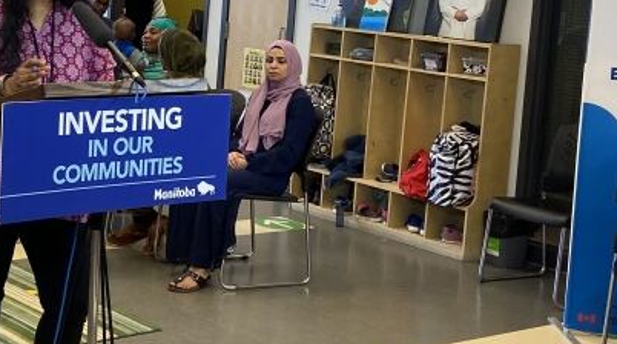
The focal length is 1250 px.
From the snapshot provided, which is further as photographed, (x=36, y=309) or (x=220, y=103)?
(x=36, y=309)

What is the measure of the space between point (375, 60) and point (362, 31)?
217 mm

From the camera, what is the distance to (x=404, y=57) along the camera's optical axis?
25.3ft

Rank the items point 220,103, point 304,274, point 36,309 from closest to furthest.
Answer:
point 220,103, point 36,309, point 304,274

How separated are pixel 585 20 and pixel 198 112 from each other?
439 centimetres

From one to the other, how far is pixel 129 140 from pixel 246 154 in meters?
3.25

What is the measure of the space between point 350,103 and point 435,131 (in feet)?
2.19

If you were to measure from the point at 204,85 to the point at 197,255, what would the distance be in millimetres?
2815

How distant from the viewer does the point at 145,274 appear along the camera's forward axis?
19.8 feet

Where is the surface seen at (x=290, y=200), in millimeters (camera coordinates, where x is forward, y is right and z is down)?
(6063, -86, 137)

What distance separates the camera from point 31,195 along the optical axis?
274cm

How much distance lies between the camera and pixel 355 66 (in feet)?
26.2

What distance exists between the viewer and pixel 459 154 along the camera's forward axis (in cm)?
708

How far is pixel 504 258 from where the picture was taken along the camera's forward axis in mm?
6957

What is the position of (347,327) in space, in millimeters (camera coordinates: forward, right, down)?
(5450, 167, 674)

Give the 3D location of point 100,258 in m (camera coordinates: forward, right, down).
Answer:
(3.16, -0.53, 0.22)

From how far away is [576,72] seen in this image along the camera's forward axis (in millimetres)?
7030

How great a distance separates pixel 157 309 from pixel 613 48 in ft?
7.32

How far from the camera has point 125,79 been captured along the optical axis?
118 inches

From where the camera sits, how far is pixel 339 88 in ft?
25.9

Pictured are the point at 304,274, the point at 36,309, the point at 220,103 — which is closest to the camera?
the point at 220,103

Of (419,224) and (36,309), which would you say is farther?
(419,224)

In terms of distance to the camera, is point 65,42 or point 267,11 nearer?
point 65,42
